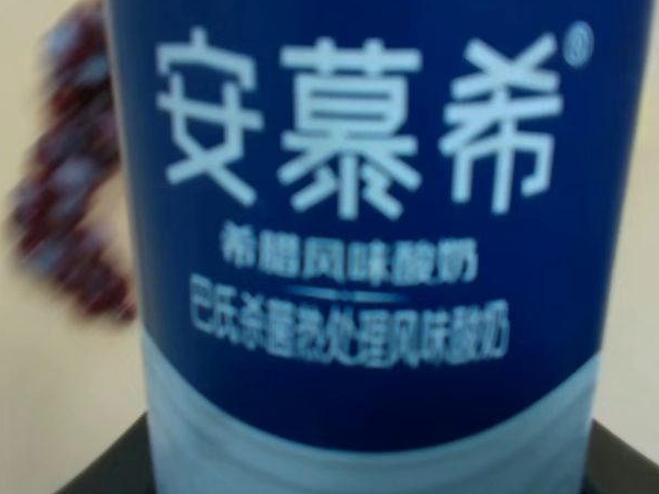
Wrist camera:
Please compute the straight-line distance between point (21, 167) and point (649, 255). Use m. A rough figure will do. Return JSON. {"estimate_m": 0.36}
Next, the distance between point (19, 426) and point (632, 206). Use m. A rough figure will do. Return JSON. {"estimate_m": 0.36}
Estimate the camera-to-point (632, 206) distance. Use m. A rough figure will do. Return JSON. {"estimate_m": 0.36}
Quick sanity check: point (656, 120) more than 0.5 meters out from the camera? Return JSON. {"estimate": false}
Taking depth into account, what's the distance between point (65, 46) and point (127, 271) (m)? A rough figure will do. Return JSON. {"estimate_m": 0.12}
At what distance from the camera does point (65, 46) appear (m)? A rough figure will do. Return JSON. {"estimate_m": 0.36}
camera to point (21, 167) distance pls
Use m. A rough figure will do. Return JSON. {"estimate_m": 0.40}
